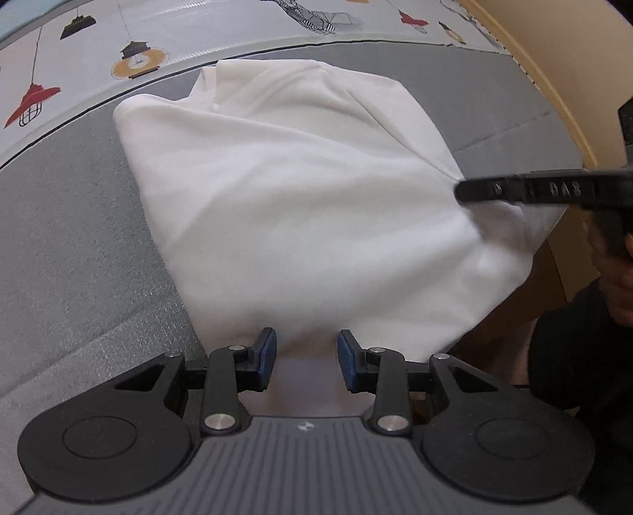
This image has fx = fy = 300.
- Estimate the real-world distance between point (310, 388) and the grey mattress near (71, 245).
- around 7.9 inches
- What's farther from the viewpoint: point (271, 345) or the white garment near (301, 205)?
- the white garment near (301, 205)
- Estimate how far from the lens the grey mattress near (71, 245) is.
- around 6.7 inches
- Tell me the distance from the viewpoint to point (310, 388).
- around 6.1 inches
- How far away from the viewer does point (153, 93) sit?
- around 8.5 inches
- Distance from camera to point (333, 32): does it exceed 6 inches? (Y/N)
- Y
